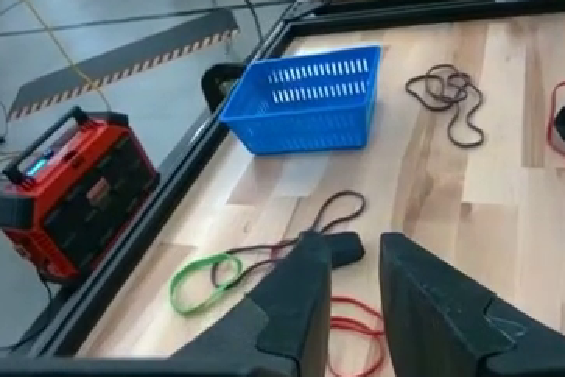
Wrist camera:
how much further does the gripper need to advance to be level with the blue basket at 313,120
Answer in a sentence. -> Ignoring sideways offset, the blue basket at 313,120 is ahead of the fingertips along the gripper's axis by 14.5 inches.
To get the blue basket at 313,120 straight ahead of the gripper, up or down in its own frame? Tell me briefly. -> Go down.
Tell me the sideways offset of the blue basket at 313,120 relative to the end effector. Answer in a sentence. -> The TCP must translate sideways to align with the blue basket at 313,120, by 0.3 inches left.
